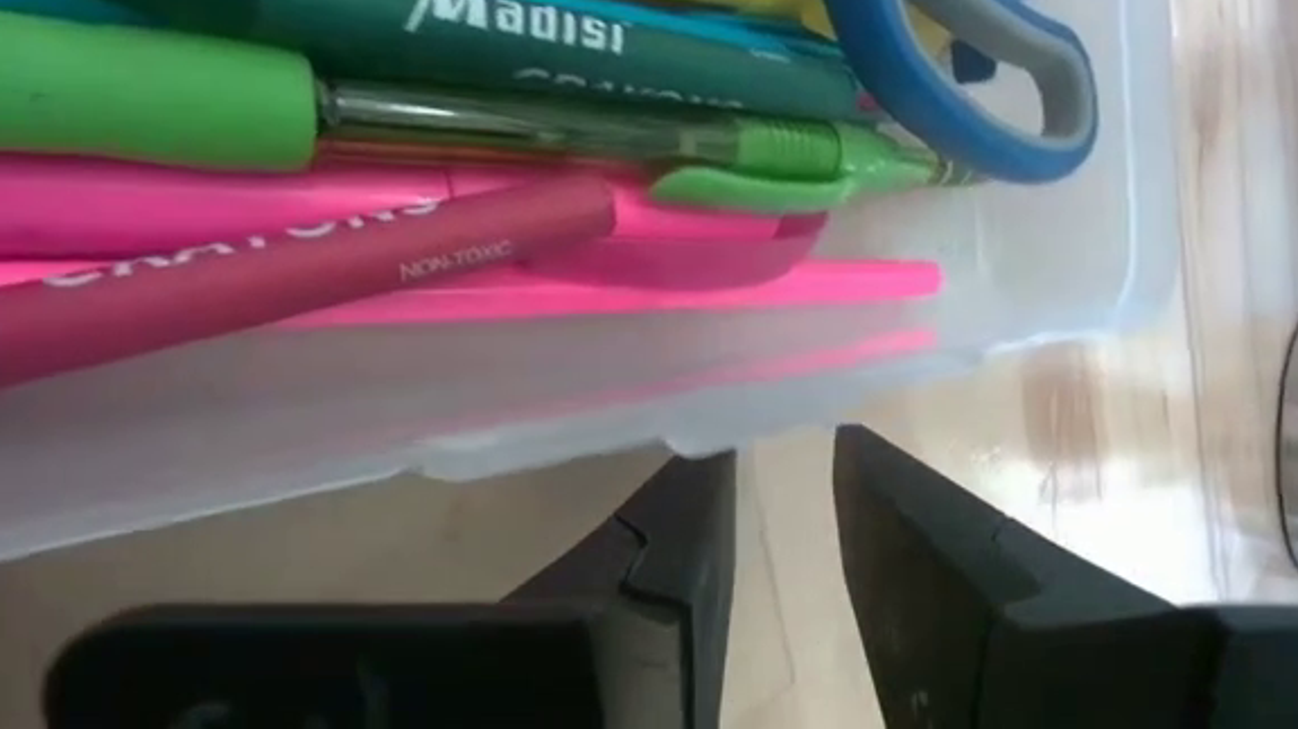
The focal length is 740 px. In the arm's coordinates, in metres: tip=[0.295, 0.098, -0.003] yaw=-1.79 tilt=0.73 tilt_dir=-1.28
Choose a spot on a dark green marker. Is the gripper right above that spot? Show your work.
Dark green marker: at (391, 19)
Where the gripper would land: (722, 436)
Offset right in the picture ~ -0.057 m
Offset up in the picture ~ 0.049 m
Picture right, in the arm's axes = (cos(yaw), sin(yaw)) = (cos(-1.79), sin(-1.79)) = (-0.217, -0.976)
Picture up, in the arm's axes = (-sin(yaw), cos(yaw)) = (0.976, -0.217)
Move = offset right * picture right + offset up * picture up = -0.057 * (-0.217, -0.976) + 0.049 * (0.976, -0.217) = (0.060, 0.045) m
Target = tip + move = (0.295, 0.098) + (0.060, 0.045) = (0.355, 0.143) m
Length of the move = sqrt(0.060**2 + 0.045**2) = 0.075 m
Lined up (within 0.02 m)? 0.075 >= 0.02, so no
